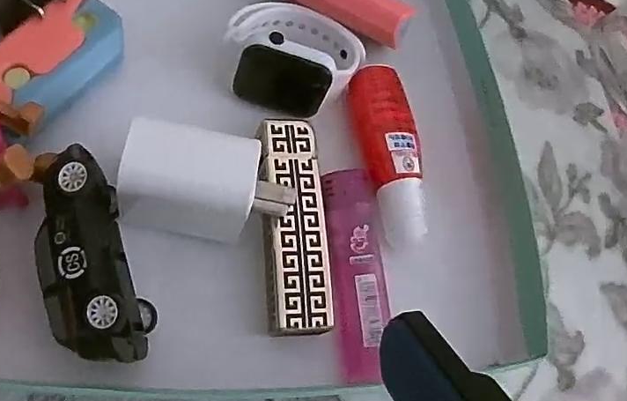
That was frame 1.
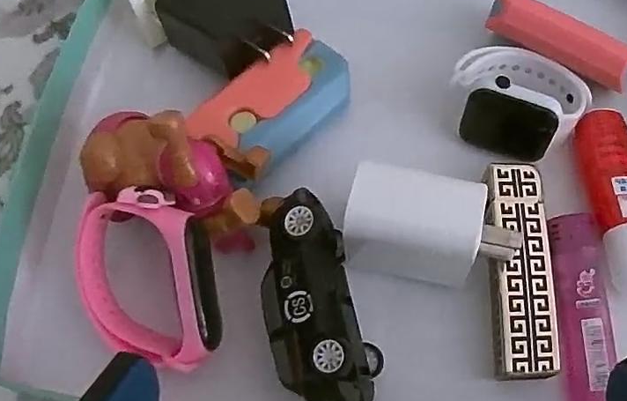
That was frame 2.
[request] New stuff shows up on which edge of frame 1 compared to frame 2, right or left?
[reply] Right
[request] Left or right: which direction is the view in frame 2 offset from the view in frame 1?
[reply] Left
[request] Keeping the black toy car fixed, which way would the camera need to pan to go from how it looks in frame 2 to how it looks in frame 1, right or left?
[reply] Right
